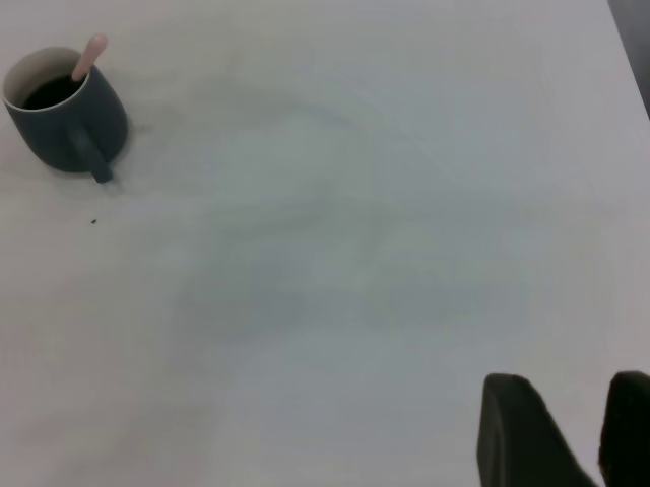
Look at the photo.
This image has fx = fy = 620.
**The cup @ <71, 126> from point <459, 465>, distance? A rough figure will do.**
The distance from the cup @ <71, 126> to point <459, 465> is 42 centimetres.

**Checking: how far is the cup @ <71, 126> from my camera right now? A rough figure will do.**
The cup @ <71, 126> has a depth from the camera of 54 centimetres.

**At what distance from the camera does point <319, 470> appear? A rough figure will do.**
From the lens, point <319, 470> is about 45 centimetres away.

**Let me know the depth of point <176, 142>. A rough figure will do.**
Point <176, 142> sits 61 centimetres from the camera.

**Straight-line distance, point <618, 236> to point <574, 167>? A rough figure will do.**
The distance of point <618, 236> from point <574, 167> is about 8 centimetres.

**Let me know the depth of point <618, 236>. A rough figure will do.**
The depth of point <618, 236> is 54 centimetres.

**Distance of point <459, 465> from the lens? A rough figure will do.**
In this image, the depth of point <459, 465> is roughly 45 centimetres.

